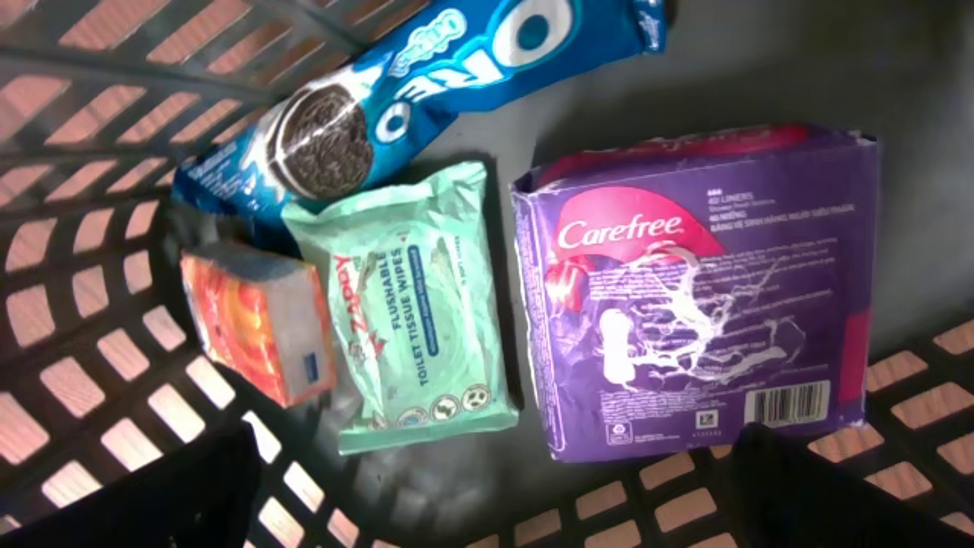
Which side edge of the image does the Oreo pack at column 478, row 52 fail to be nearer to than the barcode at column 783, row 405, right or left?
Right
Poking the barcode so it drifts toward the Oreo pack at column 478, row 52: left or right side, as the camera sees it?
Right
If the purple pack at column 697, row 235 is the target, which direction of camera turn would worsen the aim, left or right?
Left
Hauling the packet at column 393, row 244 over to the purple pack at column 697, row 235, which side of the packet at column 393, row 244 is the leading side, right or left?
Right
